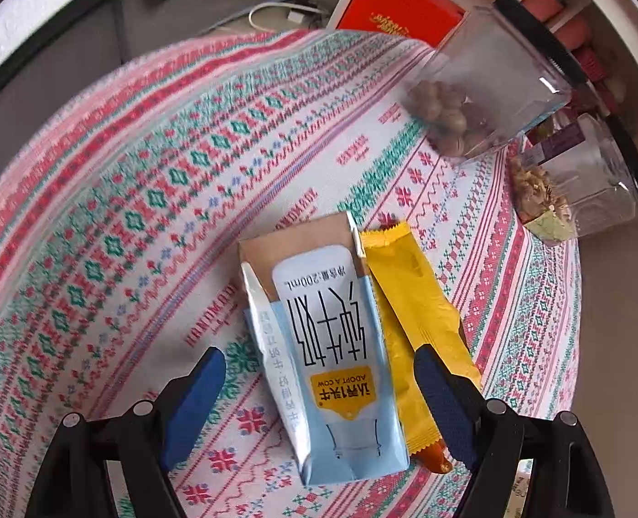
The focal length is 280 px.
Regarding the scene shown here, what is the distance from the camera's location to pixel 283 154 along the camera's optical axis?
0.556 ft

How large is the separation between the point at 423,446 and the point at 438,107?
0.250 metres

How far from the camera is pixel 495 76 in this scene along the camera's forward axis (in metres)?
0.141

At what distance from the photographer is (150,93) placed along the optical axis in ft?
0.496

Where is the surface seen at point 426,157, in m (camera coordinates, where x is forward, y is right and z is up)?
(0.216, 0.091, 0.087)

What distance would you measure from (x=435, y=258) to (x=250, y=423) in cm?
15.8

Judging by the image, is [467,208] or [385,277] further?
[467,208]

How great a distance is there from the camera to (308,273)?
4.39 inches

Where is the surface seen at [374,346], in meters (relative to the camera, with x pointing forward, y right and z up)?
(0.106, 0.022, -0.034)

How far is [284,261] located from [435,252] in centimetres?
12.3

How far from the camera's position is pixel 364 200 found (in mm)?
178

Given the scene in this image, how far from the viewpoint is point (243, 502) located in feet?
0.344

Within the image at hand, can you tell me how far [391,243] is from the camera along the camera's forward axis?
168mm

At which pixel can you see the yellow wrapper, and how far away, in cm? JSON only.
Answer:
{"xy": [417, 322], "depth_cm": 14.2}

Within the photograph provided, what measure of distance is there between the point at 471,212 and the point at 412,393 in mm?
163

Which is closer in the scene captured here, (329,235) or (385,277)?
(329,235)

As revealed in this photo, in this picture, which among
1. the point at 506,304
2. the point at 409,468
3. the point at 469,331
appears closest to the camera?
the point at 409,468

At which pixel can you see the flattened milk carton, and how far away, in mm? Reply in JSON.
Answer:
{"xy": [326, 354], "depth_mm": 108}

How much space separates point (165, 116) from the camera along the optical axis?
150mm
